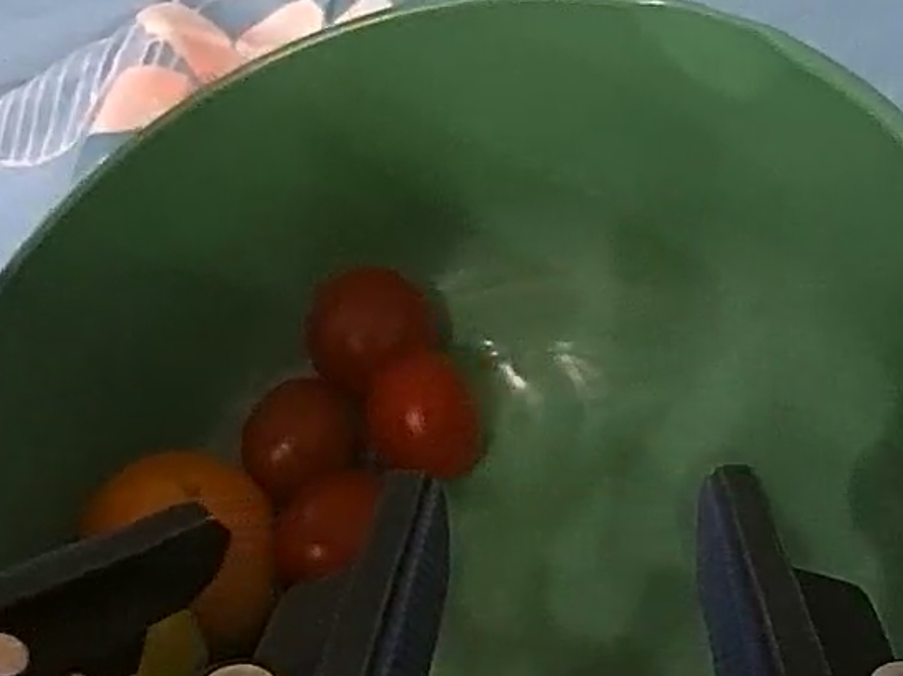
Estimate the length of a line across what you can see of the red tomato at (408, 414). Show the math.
Physical size: about 2.5 cm
Edges: (366, 414), (476, 414)
Apparent size = 476 - 366 = 110 px
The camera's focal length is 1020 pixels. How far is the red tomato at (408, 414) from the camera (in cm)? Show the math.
Distance from the camera = focal length * physical size / apparent size = 1020 * 2.5 / 110 = 23.2 cm
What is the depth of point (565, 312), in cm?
23.7
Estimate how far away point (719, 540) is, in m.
0.10
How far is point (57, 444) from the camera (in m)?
0.20
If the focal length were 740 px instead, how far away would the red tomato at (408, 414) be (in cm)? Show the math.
Distance from the camera = focal length * physical size / apparent size = 740 * 2.5 / 110 = 16.8 cm
